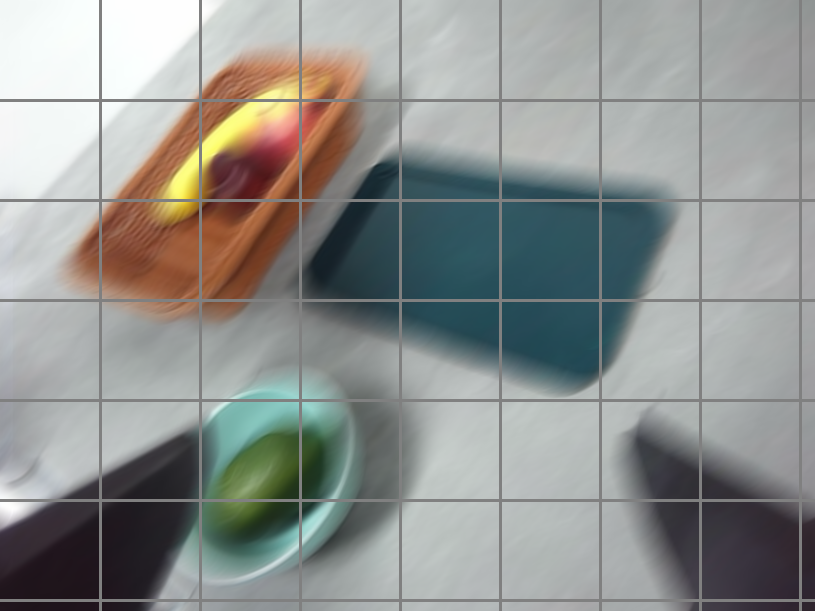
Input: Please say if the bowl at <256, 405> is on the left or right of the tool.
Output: left
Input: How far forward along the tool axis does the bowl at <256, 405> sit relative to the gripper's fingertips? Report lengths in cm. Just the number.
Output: 23.5
